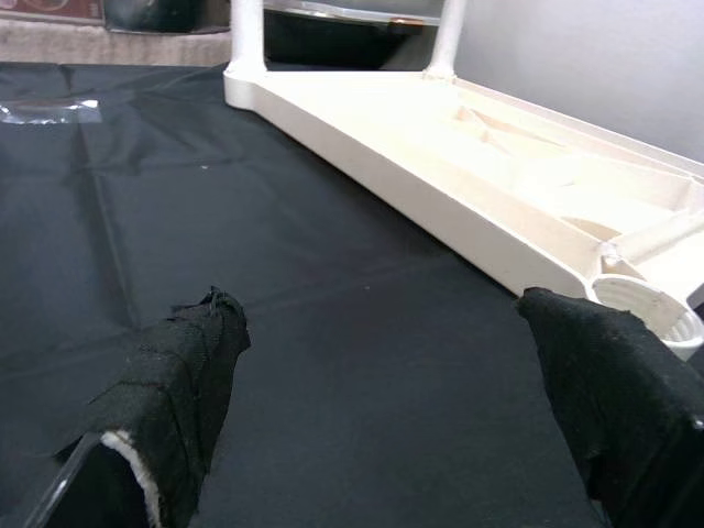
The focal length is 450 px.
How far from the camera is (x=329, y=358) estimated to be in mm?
206

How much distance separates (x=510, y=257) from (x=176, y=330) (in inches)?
9.21

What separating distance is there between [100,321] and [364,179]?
0.226 metres

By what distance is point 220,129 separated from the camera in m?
0.437

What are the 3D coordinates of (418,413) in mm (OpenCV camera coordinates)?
(27, 61, 186)

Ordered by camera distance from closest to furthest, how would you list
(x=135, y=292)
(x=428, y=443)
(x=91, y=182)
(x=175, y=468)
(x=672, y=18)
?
(x=175, y=468), (x=428, y=443), (x=135, y=292), (x=91, y=182), (x=672, y=18)

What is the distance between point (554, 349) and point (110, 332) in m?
0.188

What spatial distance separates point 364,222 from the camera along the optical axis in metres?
0.318

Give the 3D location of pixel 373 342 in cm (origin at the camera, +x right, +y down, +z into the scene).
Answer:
(0.9, 3.6, 21.8)

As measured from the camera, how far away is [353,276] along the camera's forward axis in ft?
0.855

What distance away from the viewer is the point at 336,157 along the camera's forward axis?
0.393 m

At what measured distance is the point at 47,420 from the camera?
0.531 ft

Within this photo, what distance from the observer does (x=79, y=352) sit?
0.189m

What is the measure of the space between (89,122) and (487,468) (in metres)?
0.433

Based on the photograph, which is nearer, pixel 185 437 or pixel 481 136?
pixel 185 437

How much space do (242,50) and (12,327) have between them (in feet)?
1.331

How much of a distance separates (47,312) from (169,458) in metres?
0.181

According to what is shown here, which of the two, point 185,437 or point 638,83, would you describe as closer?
point 185,437

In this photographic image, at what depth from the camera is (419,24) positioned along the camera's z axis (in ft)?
2.317

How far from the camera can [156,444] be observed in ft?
0.204

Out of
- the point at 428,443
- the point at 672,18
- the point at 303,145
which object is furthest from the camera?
the point at 672,18

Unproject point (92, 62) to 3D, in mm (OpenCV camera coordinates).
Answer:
(-507, -400, 856)
